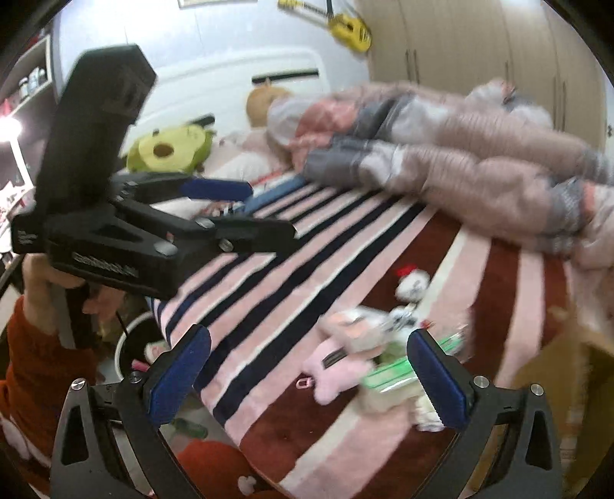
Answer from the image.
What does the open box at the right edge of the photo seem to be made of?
cardboard

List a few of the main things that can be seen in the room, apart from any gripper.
bed, striped sheet, duvet, plush toys, cabinets

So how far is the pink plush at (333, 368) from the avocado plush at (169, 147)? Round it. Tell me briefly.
Somewhere around 0.89 meters.

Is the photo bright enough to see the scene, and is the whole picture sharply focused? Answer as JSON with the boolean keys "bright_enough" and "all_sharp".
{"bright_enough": true, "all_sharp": false}

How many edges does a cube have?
twelve

